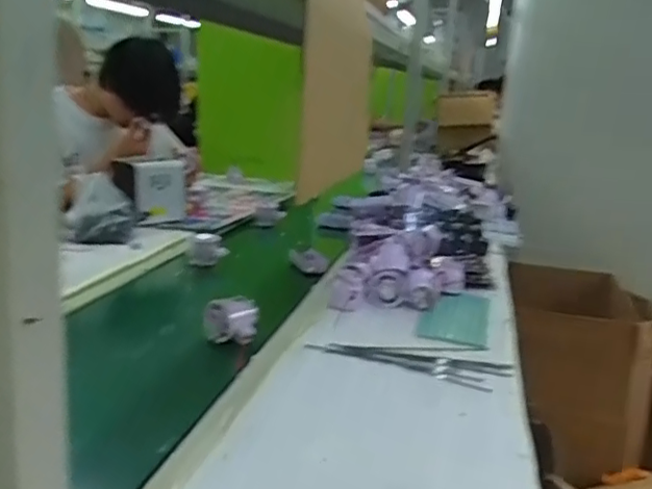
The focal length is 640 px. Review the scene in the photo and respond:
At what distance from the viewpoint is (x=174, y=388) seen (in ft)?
3.749

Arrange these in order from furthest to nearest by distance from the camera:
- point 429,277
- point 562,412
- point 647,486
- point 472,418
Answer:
point 562,412, point 647,486, point 429,277, point 472,418

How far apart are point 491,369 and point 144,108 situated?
134.3 centimetres

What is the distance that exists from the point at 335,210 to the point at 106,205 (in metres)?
0.526

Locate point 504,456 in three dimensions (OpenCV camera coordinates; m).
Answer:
(0.177, 0.211, 0.636)

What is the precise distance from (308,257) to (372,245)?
128mm

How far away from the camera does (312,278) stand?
1190 millimetres

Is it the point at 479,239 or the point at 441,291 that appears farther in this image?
the point at 479,239

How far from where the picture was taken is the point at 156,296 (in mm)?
1275

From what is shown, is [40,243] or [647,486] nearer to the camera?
[40,243]

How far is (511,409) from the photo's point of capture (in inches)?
28.96

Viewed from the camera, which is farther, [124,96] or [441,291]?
[124,96]

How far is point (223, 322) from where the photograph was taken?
856mm

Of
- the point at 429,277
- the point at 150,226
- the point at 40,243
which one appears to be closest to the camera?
the point at 40,243

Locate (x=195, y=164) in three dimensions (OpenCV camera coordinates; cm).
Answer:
(-34.9, -21.3, 171.0)

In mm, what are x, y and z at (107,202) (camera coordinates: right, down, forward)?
(-453, -88, 1328)

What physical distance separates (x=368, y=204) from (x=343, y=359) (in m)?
0.660

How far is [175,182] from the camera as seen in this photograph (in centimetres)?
145.5

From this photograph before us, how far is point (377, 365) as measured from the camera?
80.6cm

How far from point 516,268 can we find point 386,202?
479mm

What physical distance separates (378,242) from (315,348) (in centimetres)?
35.3

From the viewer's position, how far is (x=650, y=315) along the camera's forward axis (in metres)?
1.770

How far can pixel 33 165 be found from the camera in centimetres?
30.5
